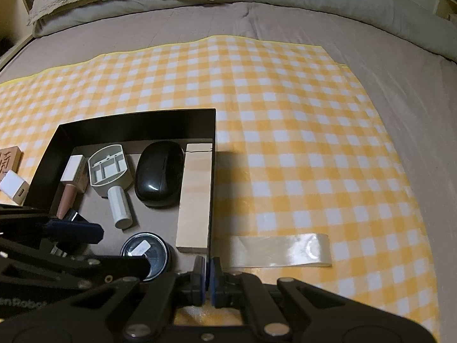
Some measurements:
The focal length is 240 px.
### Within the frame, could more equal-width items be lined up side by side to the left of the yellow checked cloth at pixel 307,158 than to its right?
Yes

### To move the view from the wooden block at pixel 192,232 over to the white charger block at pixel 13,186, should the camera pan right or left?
Left

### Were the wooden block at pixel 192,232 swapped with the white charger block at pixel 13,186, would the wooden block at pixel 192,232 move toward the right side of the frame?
No

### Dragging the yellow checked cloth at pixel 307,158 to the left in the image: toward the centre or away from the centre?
Toward the centre

